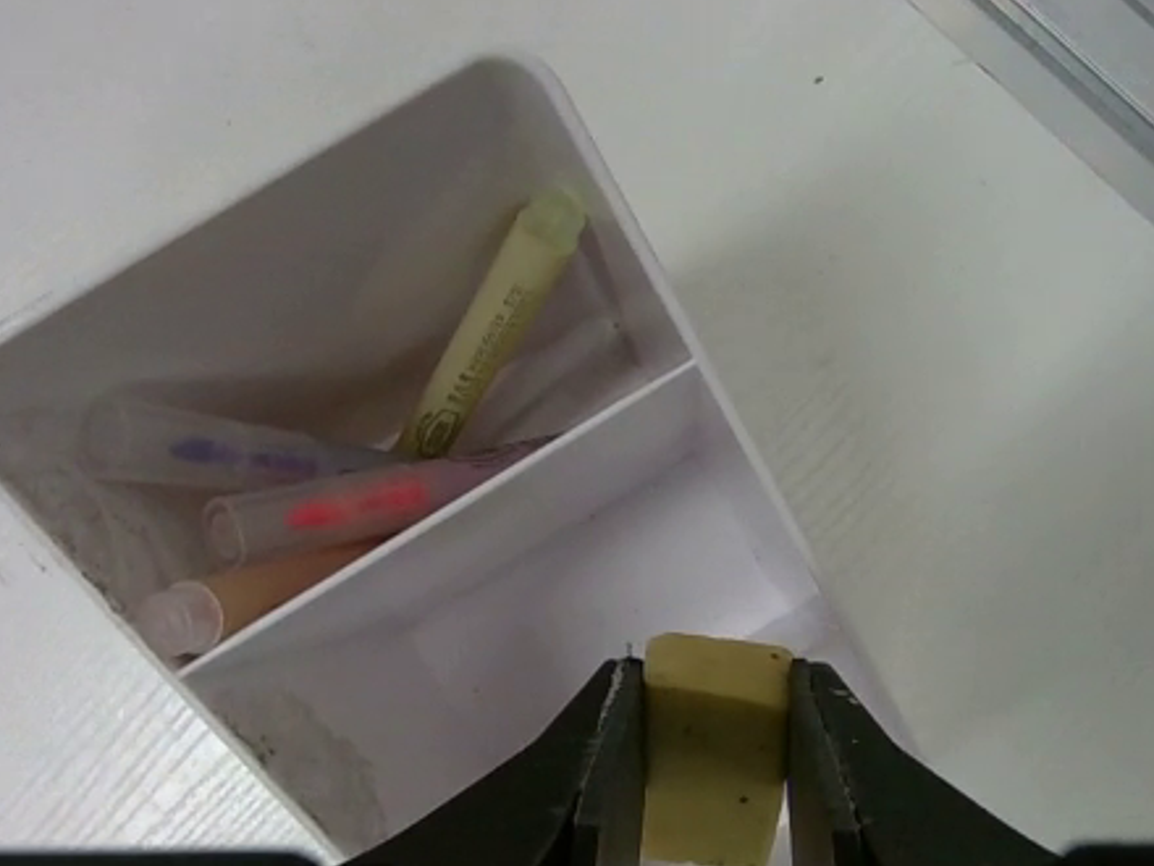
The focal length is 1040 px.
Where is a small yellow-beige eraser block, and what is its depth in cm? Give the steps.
Location: (714, 691)
Edges: (708, 864), (718, 638)
Span in pixels = sqrt((718 - 708)^2 + (864 - 638)^2) = 226 px
Actual span: about 3.3 cm
Distance from the camera = focal length * actual span / span in pixels = 1040 * 3.3 / 226 = 15.2 cm
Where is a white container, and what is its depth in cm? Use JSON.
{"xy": [300, 310], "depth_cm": 17.0}
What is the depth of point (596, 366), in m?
0.27
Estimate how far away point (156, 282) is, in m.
0.14
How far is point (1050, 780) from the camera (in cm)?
26.9
